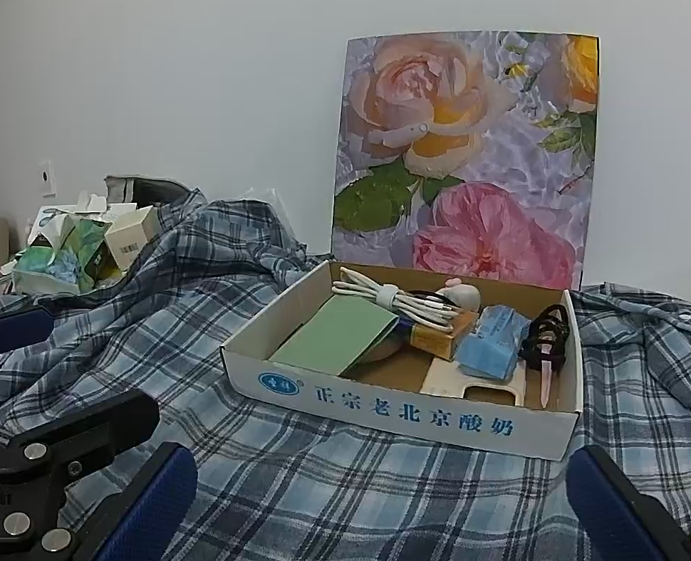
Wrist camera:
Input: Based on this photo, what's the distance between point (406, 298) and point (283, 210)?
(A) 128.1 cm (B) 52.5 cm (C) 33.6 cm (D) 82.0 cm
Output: C
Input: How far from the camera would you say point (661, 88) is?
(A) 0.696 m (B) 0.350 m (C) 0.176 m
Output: B
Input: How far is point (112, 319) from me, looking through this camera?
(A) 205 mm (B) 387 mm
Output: B
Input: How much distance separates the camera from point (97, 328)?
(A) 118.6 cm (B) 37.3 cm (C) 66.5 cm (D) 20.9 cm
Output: B
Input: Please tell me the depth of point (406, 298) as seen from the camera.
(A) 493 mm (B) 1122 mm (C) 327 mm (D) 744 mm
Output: C
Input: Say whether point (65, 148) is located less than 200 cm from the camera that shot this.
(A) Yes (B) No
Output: A
